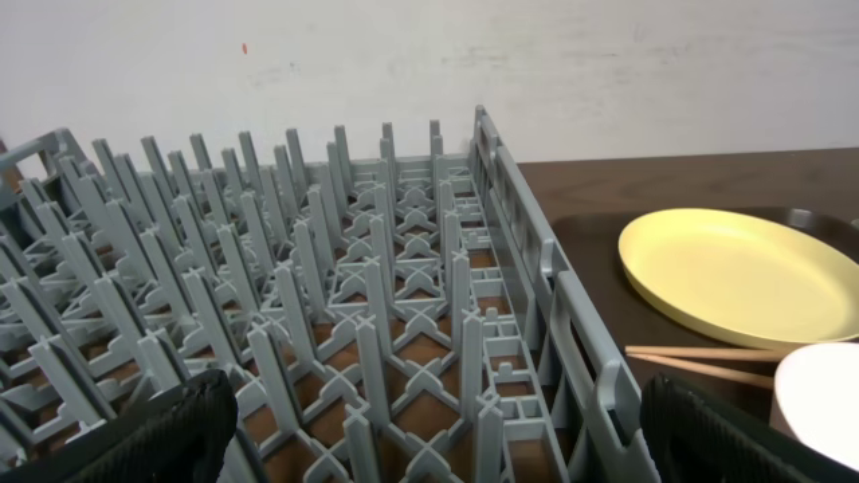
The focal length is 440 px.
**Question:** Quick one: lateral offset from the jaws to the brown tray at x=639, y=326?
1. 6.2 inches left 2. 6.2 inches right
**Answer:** 2.

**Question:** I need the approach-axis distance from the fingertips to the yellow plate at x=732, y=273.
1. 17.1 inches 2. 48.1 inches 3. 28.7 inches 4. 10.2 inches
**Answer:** 4.

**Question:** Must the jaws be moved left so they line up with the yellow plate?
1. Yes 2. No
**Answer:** 2.

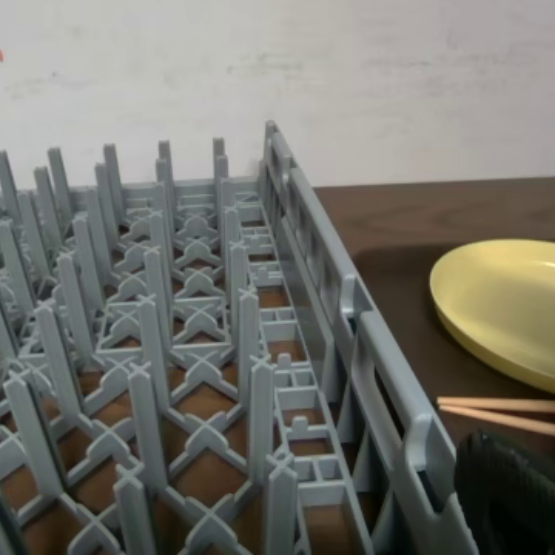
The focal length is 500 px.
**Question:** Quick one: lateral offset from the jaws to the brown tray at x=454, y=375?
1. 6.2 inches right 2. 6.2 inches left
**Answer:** 1.

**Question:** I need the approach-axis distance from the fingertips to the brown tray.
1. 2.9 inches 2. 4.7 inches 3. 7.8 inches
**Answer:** 3.

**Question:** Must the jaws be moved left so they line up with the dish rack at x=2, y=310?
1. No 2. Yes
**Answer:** 2.

